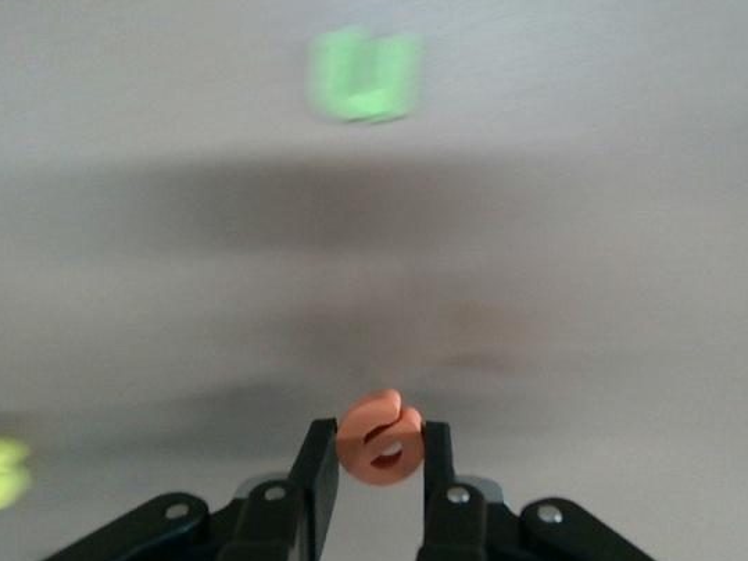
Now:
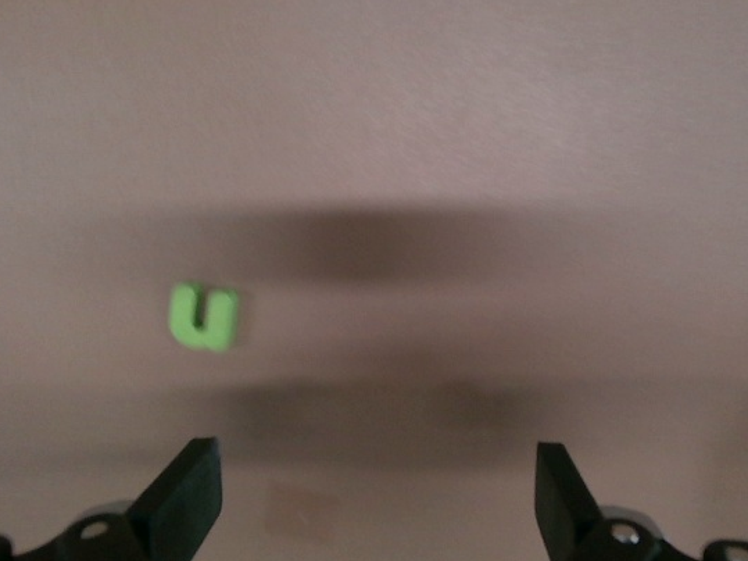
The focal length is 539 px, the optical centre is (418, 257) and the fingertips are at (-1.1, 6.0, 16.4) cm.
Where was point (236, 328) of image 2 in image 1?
[412, 83]
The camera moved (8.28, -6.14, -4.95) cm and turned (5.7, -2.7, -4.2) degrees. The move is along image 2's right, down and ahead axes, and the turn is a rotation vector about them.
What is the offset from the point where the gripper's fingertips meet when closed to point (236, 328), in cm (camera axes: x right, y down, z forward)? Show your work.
In image 1: (412, 83)
Lens distortion: small
Corrected for the turn = (412, 83) rotated by (-5.7, 2.7, 4.2) degrees = (448, 141)
Parallax in x = 448 - 236 = 212 px
Pixels from centre = 448 - 418 = 30 px
Depth = (focal length * move right - pixels from centre * move ahead) / parallax = (539 * 8.28 - 30 * (-4.95)) / 212 = (4462.92 - (-148.5)) / 212 = 4611.42 / 212 = 21.8 cm
Right of the camera = (x - centre x) * depth / focal length = (236 - 418) * 21.8 / 539 = -7.4 cm
Down from the camera = (y - centre y) * depth / focal length = (328 - 257) * 21.8 / 539 = 2.9 cm
From the fingertips = (right, down, depth) - fingertips = (-7.4, 2.9, 21.8) - (-1.1, 6.0, 16.4) = (-6.3, -3.1, 5.4) cm
If I closed now, would that point be between the fingertips? no
